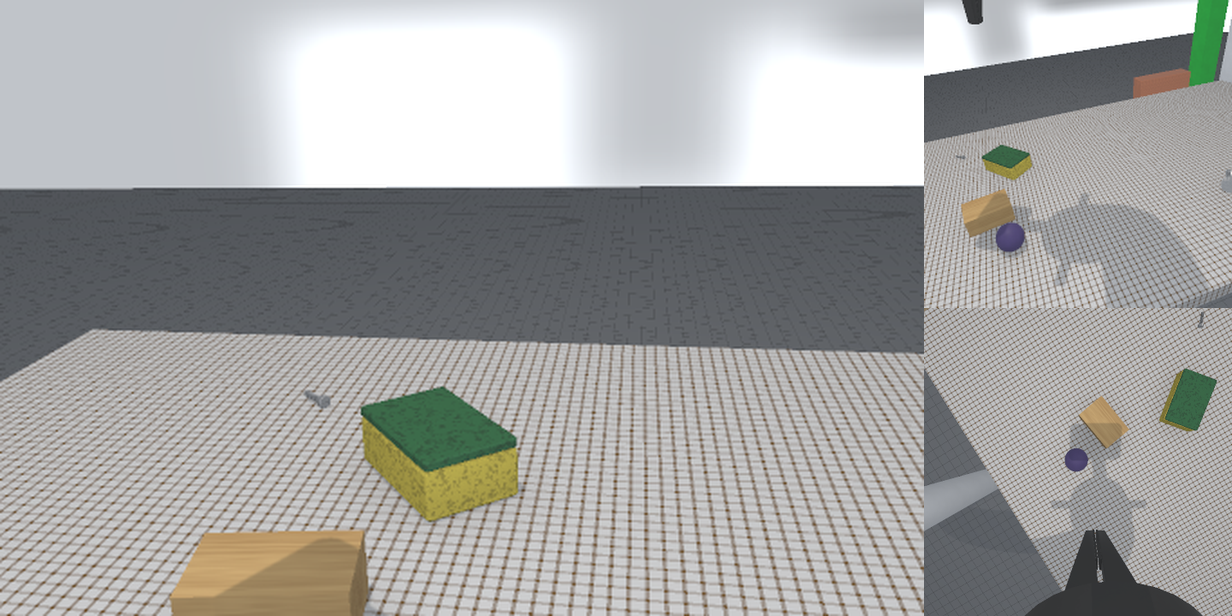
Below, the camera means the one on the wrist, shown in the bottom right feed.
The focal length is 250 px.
1. Is the ball within a radius of 0.1m around the gripper fingertips? Answer yes or no.
no
2. What is the remaining forward travel for the fingers to reach the sponge at [1188, 400]? Answer in a sentence.
That'd be 0.290m.
3. Please give the horizontal and the vertical move that line up the jaws with the block at [1103, 422]. Tell me briefly.
About 0.031m to the right and 0.050m up.
4. How far past the fingertips, in the pointing direction, is the block at [1103, 422]? Tell me briefly.
Around 0.286m forward.
5. In the image, to point at the sponge at [1188, 400], up or down for the end effector? Answer in a sentence.
Shift up.
6. Is the sponge at [1188, 400] left or right of the gripper, and by how much? Tell me briefly.
Should be 0.175m to the right.
